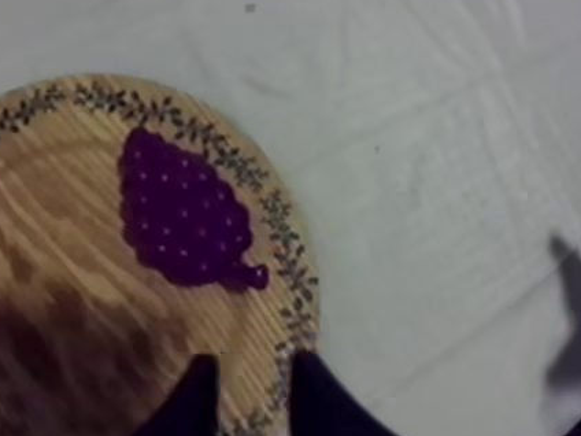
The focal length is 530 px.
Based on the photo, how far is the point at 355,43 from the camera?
44.5 cm

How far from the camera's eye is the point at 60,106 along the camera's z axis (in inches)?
15.13

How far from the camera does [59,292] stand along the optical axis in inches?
14.05

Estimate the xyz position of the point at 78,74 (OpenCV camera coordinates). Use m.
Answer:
(-0.169, -0.116, 0.392)

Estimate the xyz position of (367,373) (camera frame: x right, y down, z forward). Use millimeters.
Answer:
(60, 118, 390)

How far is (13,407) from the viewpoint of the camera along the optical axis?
332mm

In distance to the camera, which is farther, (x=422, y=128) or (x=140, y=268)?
(x=422, y=128)

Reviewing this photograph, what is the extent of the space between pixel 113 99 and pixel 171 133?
0.185 feet

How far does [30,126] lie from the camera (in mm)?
375

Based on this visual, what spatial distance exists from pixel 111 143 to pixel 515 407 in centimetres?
40.0

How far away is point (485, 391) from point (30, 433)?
1.183 feet

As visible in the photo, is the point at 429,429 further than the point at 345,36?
No

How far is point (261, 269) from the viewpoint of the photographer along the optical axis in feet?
1.274

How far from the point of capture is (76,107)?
38.7 centimetres

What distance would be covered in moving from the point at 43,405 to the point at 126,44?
0.959 ft

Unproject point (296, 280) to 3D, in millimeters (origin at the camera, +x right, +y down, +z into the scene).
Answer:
(5, 46, 392)

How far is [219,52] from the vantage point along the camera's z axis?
419mm

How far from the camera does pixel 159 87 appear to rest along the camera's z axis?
40.3 cm

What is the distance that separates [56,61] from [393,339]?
1.149 ft

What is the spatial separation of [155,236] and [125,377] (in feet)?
0.347

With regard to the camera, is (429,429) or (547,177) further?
(547,177)
